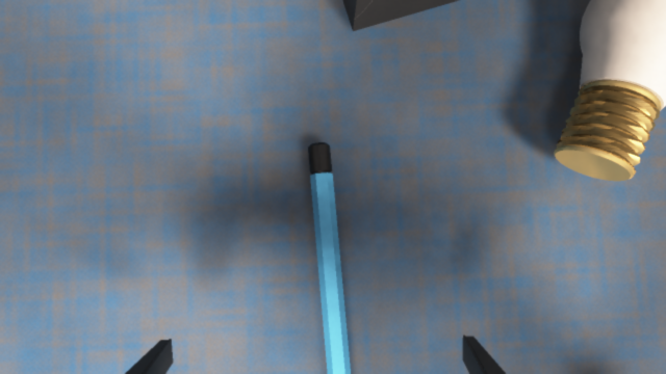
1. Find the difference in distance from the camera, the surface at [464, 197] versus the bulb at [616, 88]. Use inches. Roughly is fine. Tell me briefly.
The surface at [464, 197] sits deeper in the scene than the bulb at [616, 88], by 1 in.
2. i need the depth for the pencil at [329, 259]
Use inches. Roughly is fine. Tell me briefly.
Measured from the camera, the pencil at [329, 259] is 7 in away.
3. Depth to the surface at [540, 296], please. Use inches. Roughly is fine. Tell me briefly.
The estimated depth of the surface at [540, 296] from the camera is 7 in.
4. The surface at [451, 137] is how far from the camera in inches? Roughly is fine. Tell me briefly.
In this image, the depth of the surface at [451, 137] is roughly 7 in.
